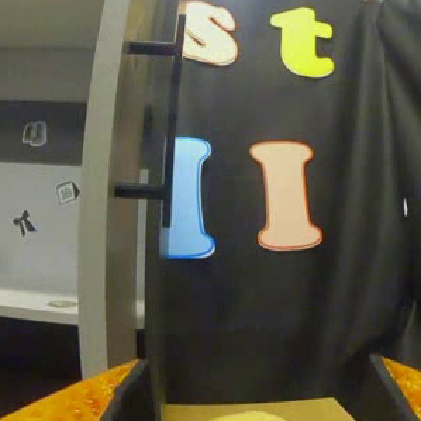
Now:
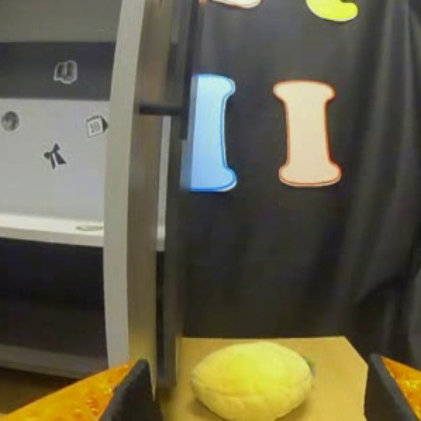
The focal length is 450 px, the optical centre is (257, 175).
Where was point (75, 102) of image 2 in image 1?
[45, 166]
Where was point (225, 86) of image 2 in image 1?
[201, 149]
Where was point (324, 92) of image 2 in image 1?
[302, 152]
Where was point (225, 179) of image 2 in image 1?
[204, 246]
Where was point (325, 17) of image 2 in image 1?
[301, 74]
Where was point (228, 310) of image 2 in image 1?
[213, 379]
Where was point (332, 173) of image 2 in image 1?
[313, 236]
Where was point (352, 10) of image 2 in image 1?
[328, 65]
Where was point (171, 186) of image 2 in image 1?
[149, 253]
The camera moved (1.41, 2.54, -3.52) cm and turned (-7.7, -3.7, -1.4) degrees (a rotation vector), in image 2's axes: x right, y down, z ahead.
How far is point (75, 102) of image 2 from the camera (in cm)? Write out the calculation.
Match in image 1: (45, 166)
Lens distortion: too large to triangulate
Depth ≈ 81.8 cm
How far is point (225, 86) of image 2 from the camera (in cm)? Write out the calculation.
Match in image 1: (201, 149)
Lens distortion: too large to triangulate
Depth ≈ 93.8 cm
